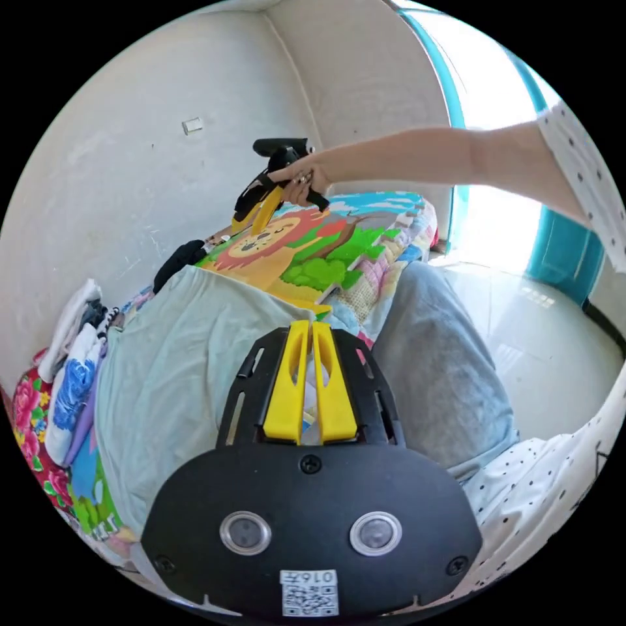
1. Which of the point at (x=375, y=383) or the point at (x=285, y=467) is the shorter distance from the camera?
point at (x=285, y=467)
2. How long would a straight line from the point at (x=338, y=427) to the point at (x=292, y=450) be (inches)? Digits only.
0.8
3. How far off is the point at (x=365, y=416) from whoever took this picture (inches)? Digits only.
2.5
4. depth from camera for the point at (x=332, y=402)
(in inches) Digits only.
2.8
